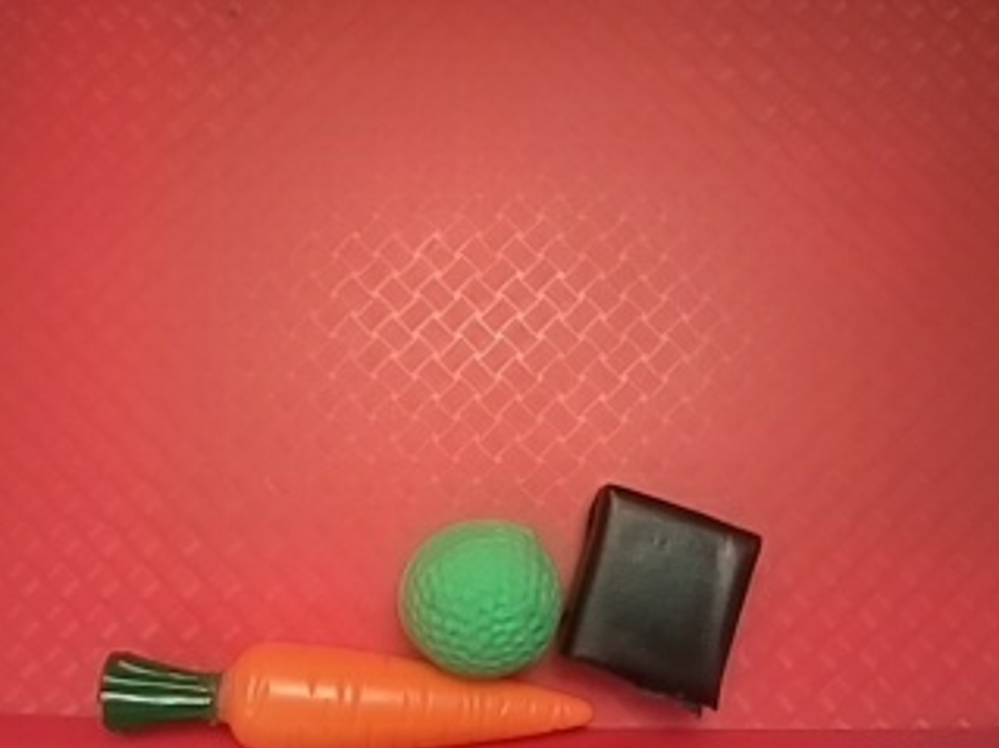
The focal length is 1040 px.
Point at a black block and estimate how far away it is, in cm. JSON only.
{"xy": [659, 593], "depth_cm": 27.1}
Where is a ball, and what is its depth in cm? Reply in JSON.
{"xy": [486, 599], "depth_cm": 26.5}
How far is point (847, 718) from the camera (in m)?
0.29
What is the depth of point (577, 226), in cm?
30.4
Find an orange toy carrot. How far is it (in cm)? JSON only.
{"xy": [380, 699], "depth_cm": 26.7}
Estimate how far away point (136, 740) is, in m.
0.28
